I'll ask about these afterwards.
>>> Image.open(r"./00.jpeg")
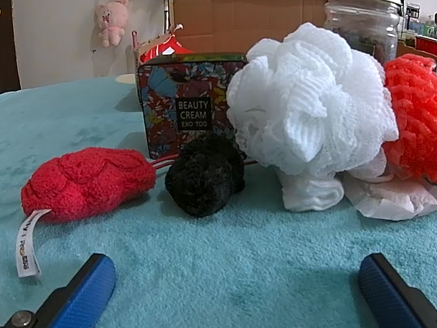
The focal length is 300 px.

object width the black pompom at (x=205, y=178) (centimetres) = 4.1
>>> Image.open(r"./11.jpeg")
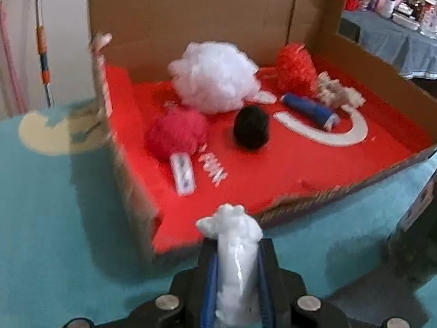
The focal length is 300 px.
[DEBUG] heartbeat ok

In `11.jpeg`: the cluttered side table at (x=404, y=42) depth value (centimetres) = 88.7
